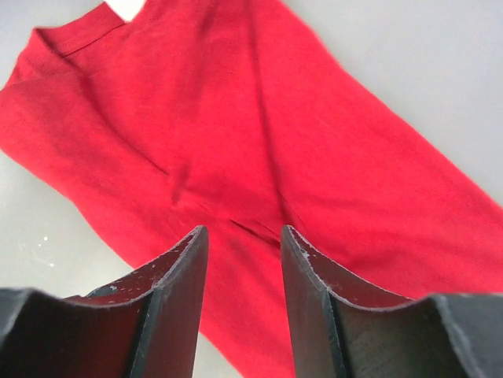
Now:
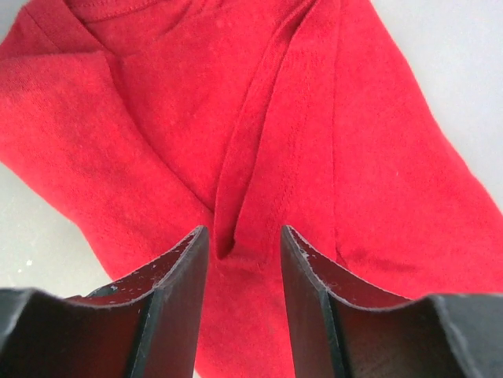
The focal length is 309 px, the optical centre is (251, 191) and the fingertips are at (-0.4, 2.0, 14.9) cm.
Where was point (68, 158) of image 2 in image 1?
[55, 148]
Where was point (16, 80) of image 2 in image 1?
[15, 100]
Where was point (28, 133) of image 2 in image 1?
[26, 134]
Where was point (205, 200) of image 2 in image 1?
[163, 168]
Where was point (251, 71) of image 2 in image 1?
[183, 64]
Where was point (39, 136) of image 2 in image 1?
[33, 135]
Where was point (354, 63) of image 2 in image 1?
[267, 40]
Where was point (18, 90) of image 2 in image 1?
[15, 105]
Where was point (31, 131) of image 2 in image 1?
[27, 133]
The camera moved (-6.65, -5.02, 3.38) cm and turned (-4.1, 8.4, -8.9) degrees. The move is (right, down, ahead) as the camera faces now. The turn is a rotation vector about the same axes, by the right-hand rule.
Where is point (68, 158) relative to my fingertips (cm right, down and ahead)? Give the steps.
Match in image 1: (55, 148)
Lens distortion: small
Without the rotation = (55, 148) rotated by (4.1, -8.4, 8.9) degrees = (-7, 81)
Disparity in y = 81 - 158 = -77 px
Pixels from centre = 81 - 191 = -110 px
Depth = (focal length * move down - pixels from centre * move ahead) / disparity = (309 * (-5.02) - (-110) * 3.38) / (-77) = (-1551.18 - (-371.8)) / (-77) = -1179.38 / (-77) = 15.3 cm
Right of the camera ≈ -9.2 cm
Down from the camera ≈ -1.7 cm
Offset = (right, down, depth) - fingertips = (-9.2, -1.7, 15.3) - (-0.4, 2.0, 14.9) = (-8.8, -3.7, 0.4) cm
Between the fingers? no
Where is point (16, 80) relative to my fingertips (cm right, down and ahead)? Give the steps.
Match in image 1: (15, 100)
Lens distortion: small
Without the rotation = (15, 100) rotated by (4.1, -8.4, 8.9) degrees = (-53, 15)
Disparity in x = -53 - 16 = -69 px
Pixels from centre = -53 - 251 = -304 px
Depth = (focal length * move right - pixels from centre * move ahead) / disparity = (309 * (-6.65) - (-304) * 3.38) / (-69) = (-2054.85 - (-1027.52)) / (-69) = -1027.33 / (-69) = 14.9 cm
Right of the camera ≈ -11.5 cm
Down from the camera ≈ -5.4 cm
Offset = (right, down, depth) - fingertips = (-11.5, -5.4, 14.9) - (-0.4, 2.0, 14.9) = (-11.1, -7.4, 0.0) cm
Between the fingers? no
